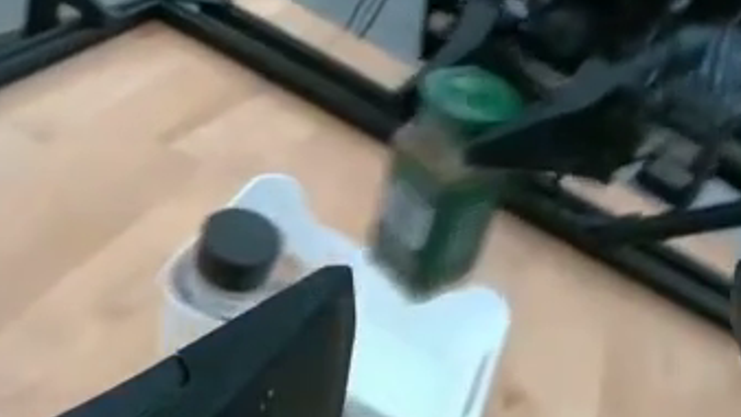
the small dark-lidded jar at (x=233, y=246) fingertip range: 0.303 metres
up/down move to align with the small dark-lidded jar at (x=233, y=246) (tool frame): 0.116 metres down
